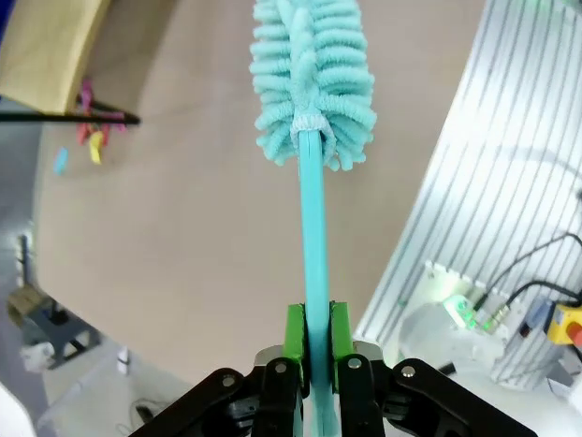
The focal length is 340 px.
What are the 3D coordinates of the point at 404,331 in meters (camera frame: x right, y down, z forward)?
(0.208, 0.206, 0.574)

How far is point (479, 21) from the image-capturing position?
350 millimetres

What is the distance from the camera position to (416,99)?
1.280 feet

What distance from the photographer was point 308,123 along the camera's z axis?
139mm

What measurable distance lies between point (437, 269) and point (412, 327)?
0.369 feet

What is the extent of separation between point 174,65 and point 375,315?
54.0 cm

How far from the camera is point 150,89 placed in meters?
0.444

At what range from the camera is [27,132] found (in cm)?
155.1

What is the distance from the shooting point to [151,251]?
1.629ft

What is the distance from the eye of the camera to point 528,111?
0.482m

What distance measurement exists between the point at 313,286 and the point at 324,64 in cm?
10.0

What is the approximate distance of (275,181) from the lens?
0.442 meters

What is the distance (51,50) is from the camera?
0.937 feet

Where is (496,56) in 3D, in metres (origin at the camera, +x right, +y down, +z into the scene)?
(0.360, -0.288, 0.473)

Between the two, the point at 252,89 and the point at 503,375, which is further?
the point at 503,375

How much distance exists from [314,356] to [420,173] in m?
0.334

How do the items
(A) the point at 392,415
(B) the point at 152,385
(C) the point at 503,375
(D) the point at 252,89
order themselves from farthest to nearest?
(B) the point at 152,385 > (C) the point at 503,375 > (D) the point at 252,89 > (A) the point at 392,415

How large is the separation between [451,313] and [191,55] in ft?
1.884

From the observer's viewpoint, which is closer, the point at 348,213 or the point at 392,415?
the point at 392,415

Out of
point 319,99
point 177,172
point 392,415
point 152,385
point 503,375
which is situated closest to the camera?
point 392,415

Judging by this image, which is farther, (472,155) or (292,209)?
(472,155)

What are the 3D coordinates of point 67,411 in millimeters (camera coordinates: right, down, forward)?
(-1820, 1545, 2000)

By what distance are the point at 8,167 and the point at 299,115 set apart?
2399 mm
